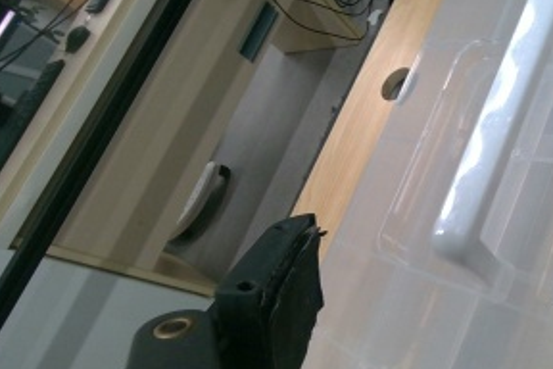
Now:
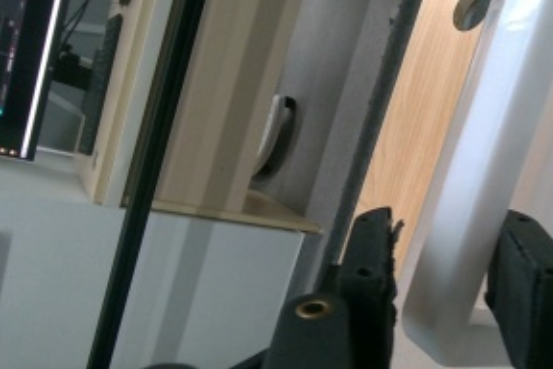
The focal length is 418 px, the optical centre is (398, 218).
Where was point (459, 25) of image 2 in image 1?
[386, 96]
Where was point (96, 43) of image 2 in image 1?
[26, 84]
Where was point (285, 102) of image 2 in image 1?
[219, 170]
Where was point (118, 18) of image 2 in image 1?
[59, 63]
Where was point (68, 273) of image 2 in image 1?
out of view
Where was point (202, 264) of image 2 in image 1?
[94, 323]
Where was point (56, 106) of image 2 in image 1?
out of view
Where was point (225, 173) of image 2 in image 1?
[142, 228]
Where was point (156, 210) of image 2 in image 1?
[52, 257]
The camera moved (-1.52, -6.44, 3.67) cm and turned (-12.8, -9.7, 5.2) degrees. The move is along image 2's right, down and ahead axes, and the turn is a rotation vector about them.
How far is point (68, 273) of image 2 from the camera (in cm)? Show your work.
Match in image 1: out of view, so can't triangulate
Estimated depth ≈ 114.8 cm
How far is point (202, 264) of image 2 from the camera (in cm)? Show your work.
Match in image 1: (94, 323)
Lens distortion: small
With the camera's turn undone = (94, 323) rotated by (12.8, 9.7, -5.2) degrees = (204, 243)
Disparity in y = 243 − 264 = -21 px
Pixels from centre = 243 − 218 = 25 px
Depth = (focal length × move down − pixels from centre × move ahead) / disparity = (418 × (-6.44) − 25 × 3.67) / (-21) = (-2691.92 − 91.75) / (-21) = -2783.67 / (-21) = 132.6 cm
